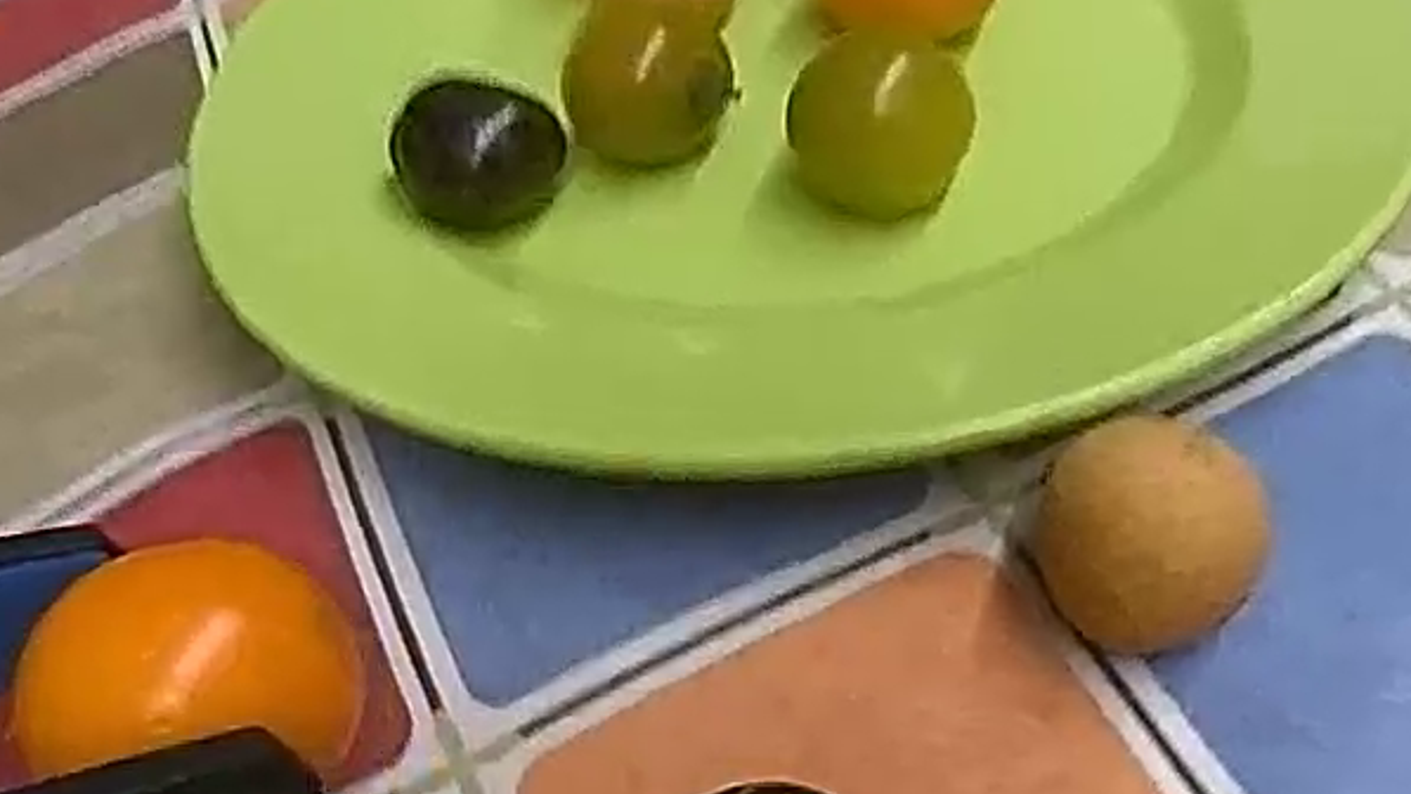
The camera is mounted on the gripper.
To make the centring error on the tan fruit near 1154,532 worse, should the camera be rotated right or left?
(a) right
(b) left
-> (b) left
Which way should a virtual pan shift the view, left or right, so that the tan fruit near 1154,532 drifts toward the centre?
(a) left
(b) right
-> (b) right
